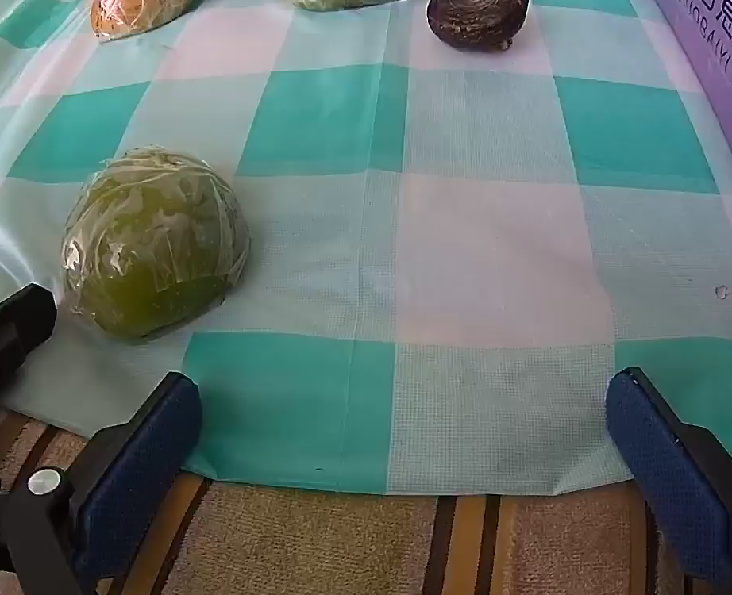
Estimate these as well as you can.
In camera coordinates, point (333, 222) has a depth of 14.3 cm.
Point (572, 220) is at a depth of 13.6 cm.
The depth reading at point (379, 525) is 10.2 cm.
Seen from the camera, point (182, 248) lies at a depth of 11.9 cm.
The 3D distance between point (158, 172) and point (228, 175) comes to 3.6 cm.
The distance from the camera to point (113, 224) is 11.2 cm.
